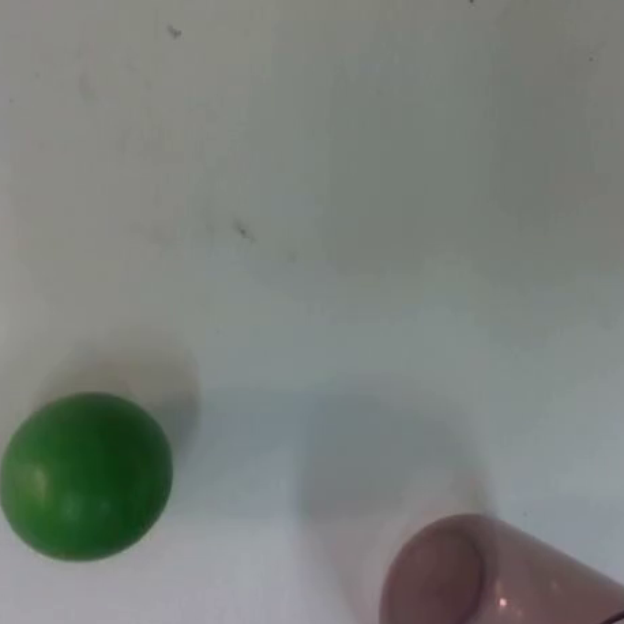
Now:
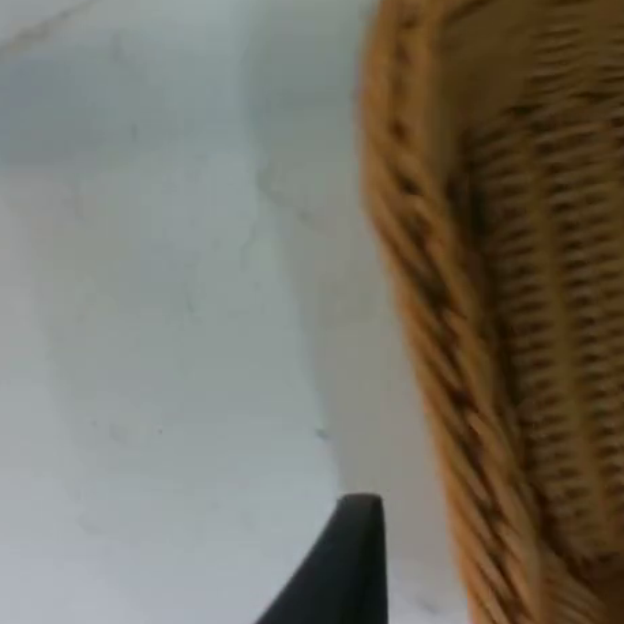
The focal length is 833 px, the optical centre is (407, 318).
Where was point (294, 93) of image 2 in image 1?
out of view
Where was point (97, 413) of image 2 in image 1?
out of view
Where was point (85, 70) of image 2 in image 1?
out of view
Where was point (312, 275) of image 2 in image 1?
out of view
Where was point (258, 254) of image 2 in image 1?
out of view
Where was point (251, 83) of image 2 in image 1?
out of view
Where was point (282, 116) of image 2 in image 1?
out of view
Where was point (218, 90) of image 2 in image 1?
out of view
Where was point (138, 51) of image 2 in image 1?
out of view
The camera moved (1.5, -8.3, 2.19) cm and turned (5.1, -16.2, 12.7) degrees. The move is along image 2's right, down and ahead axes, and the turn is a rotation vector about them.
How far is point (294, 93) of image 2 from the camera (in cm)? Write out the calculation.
Same point in image 1: out of view, so can't triangulate
Estimated depth ~ 24.1 cm
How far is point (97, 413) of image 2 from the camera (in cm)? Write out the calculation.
Same point in image 1: out of view, so can't triangulate
Estimated depth ~ 22.7 cm
